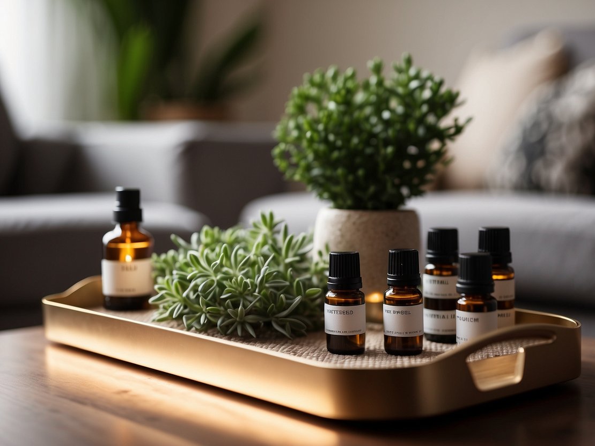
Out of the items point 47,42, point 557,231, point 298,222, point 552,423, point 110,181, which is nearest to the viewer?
point 552,423

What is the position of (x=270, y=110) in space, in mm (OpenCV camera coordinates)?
(-145, -598, 3743)

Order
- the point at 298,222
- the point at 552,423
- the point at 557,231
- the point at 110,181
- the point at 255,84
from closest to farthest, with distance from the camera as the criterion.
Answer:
1. the point at 552,423
2. the point at 557,231
3. the point at 298,222
4. the point at 110,181
5. the point at 255,84

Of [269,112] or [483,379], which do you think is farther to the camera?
[269,112]

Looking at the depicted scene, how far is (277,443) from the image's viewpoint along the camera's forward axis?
1.72ft

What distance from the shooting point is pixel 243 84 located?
3165 mm

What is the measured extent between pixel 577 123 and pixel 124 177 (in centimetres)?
128

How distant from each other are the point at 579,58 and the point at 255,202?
3.39 feet

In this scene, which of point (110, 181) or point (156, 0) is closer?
point (110, 181)

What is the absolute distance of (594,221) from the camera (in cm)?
137

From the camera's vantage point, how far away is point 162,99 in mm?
3195

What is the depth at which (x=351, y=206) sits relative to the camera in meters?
0.87

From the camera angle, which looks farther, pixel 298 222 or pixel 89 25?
pixel 89 25

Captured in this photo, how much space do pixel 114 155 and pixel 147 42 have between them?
2.75 ft

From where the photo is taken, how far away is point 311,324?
2.51 feet

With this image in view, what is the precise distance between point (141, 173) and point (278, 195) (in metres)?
0.46

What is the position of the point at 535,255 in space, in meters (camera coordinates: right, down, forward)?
(0.48, 0.07, 1.42)

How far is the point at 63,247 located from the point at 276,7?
241cm

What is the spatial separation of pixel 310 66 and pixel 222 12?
1.90 feet

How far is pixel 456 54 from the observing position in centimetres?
286

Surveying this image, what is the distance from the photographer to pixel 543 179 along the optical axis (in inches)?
69.6

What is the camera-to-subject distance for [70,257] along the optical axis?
162 cm

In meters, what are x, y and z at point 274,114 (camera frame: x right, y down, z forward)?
(-0.12, -0.57, 3.74)
